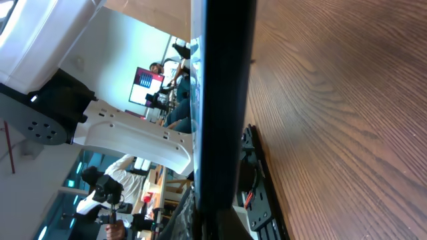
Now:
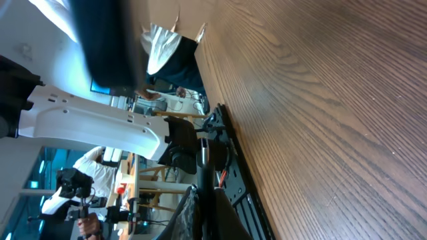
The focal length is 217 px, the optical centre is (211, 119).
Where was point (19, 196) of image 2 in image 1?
[58, 193]
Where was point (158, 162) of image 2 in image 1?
[187, 177]
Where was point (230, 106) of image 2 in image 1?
[261, 127]
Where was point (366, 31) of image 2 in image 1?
[408, 64]
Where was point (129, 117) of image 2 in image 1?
[164, 133]
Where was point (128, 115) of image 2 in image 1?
[164, 132]
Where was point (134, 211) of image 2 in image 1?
[157, 221]
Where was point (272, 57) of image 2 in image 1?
[306, 83]
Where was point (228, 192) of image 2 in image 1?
[253, 214]
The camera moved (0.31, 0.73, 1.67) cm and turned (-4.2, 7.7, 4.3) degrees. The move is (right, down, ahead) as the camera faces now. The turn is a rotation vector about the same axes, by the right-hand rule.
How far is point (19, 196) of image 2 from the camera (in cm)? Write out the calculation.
Match in image 1: (58, 193)
Lens distortion: small
With the camera's turn undone = (58, 193) rotated by (4.2, -7.7, -4.3) degrees = (21, 196)
Disparity in x = 21 − 19 = 2 px, too small to triangulate
Estimated depth ≈ 361.4 cm
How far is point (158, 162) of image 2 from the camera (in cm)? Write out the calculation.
Match in image 1: (187, 177)
Lens distortion: small
With the camera's turn undone = (187, 177) rotated by (4.2, -7.7, -4.3) degrees = (161, 164)
Disparity in x = 161 − 158 = 3 px, too small to triangulate
Estimated depth ≈ 38.2 cm
